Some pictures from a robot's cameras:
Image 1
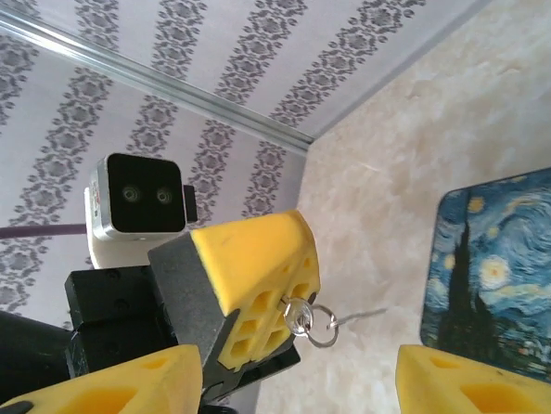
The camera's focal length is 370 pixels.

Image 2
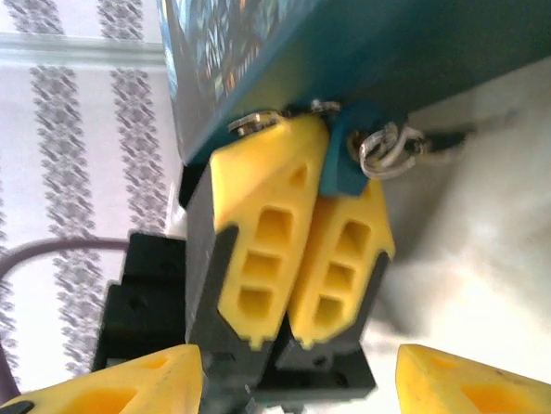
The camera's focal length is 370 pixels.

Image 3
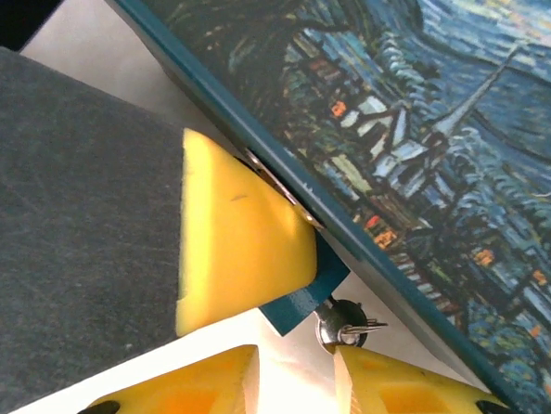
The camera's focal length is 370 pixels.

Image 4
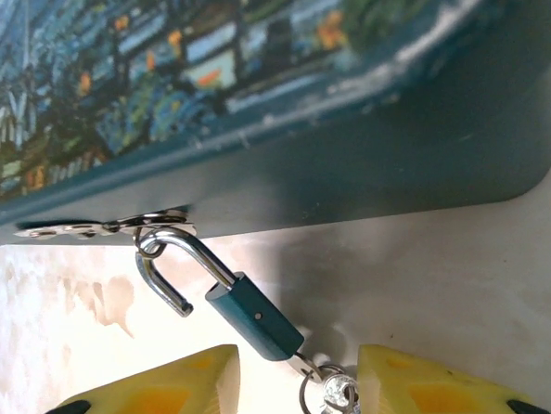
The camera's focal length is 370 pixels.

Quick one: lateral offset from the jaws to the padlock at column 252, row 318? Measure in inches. left by 0.5
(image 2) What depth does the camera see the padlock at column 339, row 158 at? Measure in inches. 3.5
